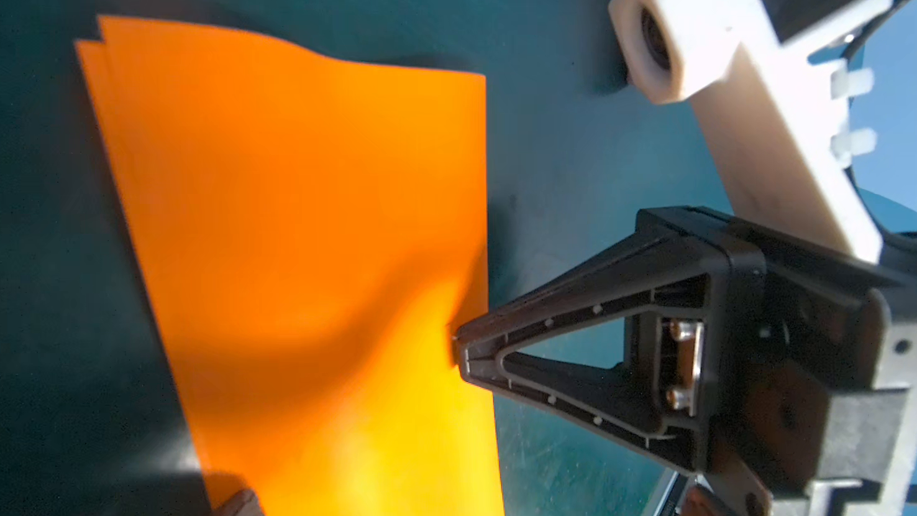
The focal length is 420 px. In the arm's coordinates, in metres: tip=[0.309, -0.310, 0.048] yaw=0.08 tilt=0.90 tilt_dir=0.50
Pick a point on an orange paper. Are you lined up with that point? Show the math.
Orange paper: at (301, 168)
Spot straight below the gripper: (367, 437)
Gap right in the image ≈ -0.016 m
Gap up in the image ≈ 0.070 m
Image right, in the arm's axes = (cos(yaw), sin(yaw)) = (cos(0.08), sin(0.08)) = (0.997, 0.080)
Image up, in the arm's axes = (-sin(yaw), cos(yaw)) = (-0.080, 0.997)
Move = gap right · image right + gap up · image up = -0.016 · (0.997, 0.080) + 0.070 · (-0.080, 0.997) = (-0.022, 0.069) m
Target = tip + move = (0.309, -0.310) + (-0.022, 0.069) = (0.287, -0.241) m
Length of the move = √((-0.022)² + 0.069²) = 0.072 m
Lined up (within 0.02 m)? 0.072 ≥ 0.02, so no
